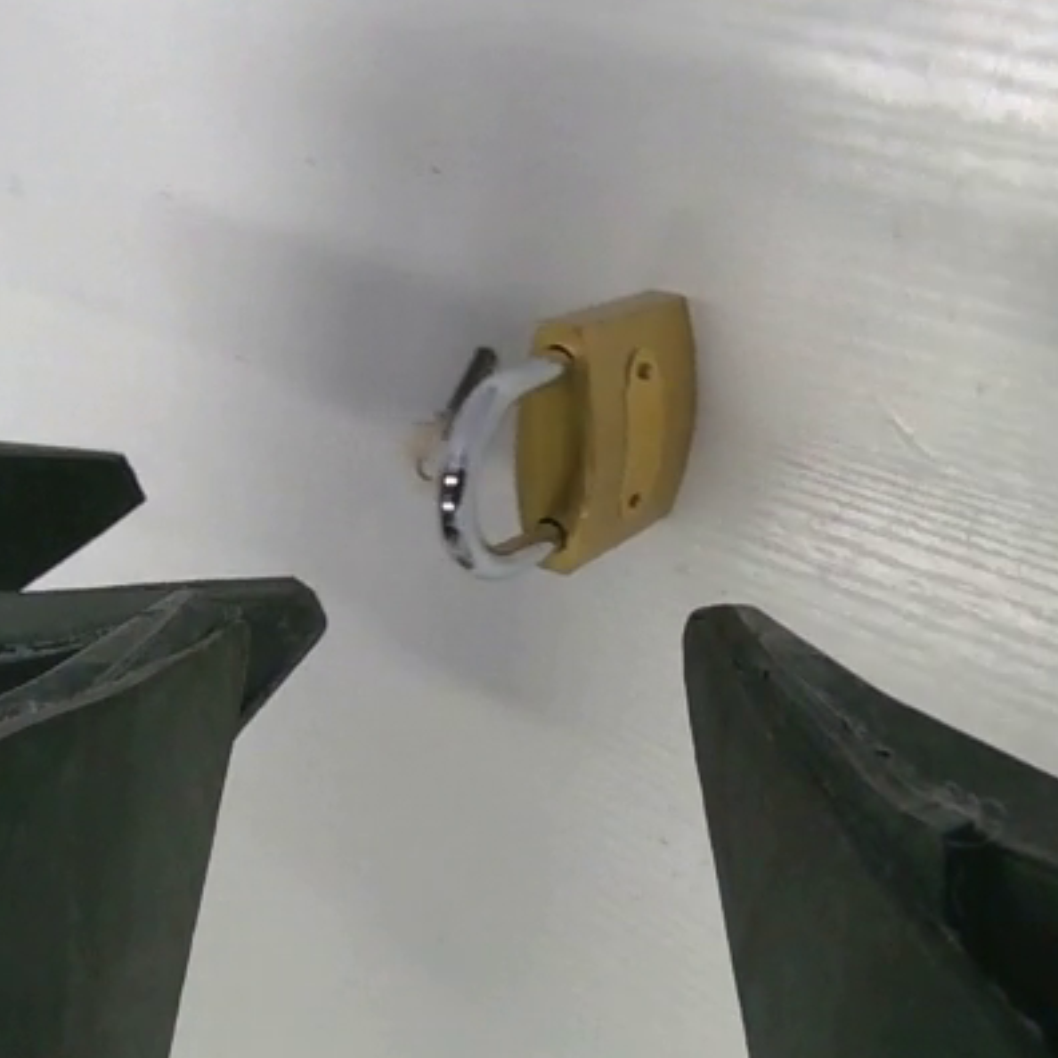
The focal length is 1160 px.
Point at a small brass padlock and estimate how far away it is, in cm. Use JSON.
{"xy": [599, 394], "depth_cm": 20.8}
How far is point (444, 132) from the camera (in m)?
0.257
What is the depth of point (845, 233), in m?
0.209
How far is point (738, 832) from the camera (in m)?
0.121
